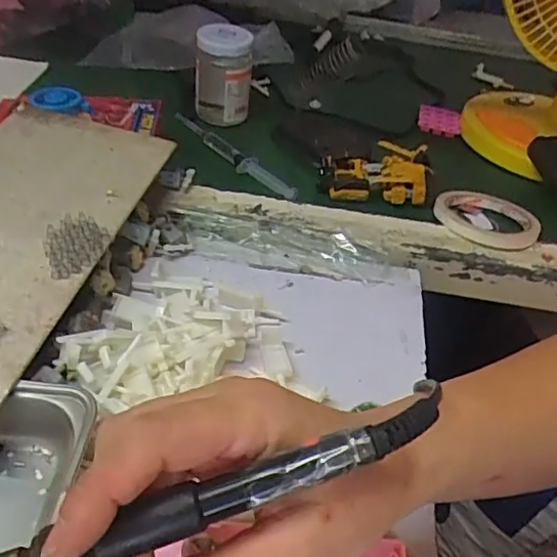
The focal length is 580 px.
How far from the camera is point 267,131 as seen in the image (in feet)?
2.192

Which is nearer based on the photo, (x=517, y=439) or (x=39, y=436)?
(x=517, y=439)

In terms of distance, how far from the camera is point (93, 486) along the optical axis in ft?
0.577

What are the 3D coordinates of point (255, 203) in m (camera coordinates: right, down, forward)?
(-0.022, -0.071, 0.551)

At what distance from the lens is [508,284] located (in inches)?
20.98

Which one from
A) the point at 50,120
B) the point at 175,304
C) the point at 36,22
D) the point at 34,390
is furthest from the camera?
the point at 36,22

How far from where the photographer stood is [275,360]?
42.1 centimetres

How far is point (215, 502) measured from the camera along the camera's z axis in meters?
0.192

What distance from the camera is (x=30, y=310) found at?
37.5cm

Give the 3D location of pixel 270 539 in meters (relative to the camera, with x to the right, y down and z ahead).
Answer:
(-0.003, 0.089, 0.199)

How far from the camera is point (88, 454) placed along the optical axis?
1.149 ft

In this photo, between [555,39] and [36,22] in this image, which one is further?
[36,22]

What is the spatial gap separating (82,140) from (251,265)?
0.179m

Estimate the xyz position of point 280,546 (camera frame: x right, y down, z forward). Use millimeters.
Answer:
(1, 92, 199)

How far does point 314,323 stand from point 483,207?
0.253m

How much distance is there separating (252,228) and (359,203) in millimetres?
120

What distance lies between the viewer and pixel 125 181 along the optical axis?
0.473m

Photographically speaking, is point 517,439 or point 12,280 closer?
point 517,439

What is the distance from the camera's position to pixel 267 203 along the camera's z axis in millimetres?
546

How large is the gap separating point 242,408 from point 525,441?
0.534 ft

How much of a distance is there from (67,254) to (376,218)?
28.3 centimetres

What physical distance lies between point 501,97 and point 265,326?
0.535 metres

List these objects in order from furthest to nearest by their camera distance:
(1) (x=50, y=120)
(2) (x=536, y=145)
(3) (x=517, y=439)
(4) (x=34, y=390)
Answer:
(2) (x=536, y=145) > (1) (x=50, y=120) > (4) (x=34, y=390) > (3) (x=517, y=439)
